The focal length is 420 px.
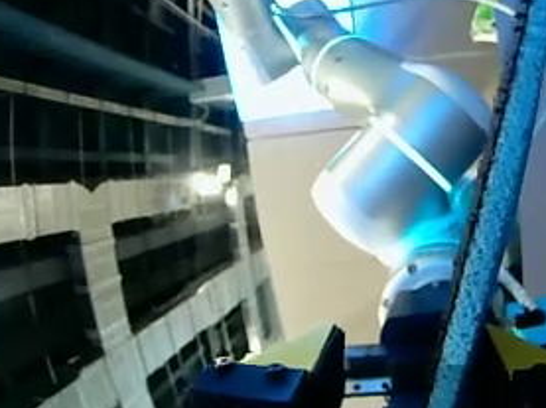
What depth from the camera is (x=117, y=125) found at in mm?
4872

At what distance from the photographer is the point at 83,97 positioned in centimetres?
438.7

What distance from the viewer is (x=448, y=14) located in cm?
184.9

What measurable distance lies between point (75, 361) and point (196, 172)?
3267mm

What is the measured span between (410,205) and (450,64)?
191.3 centimetres

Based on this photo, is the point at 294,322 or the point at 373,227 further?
the point at 294,322

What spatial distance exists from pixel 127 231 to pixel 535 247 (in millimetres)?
4834

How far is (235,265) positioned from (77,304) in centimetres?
291.9

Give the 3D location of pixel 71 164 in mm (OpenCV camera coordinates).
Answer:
(-2292, -368, 4271)

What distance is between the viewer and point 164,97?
5.635m

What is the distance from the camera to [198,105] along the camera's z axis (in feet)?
20.790

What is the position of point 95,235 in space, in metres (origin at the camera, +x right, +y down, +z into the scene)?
(-2.073, 0.380, 4.488)

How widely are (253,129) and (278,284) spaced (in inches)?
38.53

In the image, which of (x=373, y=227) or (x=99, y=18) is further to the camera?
(x=99, y=18)

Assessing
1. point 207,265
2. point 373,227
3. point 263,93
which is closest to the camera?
point 373,227

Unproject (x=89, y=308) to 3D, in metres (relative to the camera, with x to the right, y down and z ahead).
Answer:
(-2.136, 1.154, 4.292)

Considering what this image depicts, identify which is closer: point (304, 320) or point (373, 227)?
point (373, 227)

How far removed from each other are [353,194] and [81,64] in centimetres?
485.4

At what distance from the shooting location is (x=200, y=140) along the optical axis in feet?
20.737

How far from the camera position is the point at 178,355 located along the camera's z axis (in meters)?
5.246

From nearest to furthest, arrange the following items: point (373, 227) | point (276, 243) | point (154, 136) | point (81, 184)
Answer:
point (373, 227) < point (276, 243) < point (81, 184) < point (154, 136)

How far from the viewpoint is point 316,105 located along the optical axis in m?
2.056

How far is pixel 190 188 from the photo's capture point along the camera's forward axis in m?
6.087
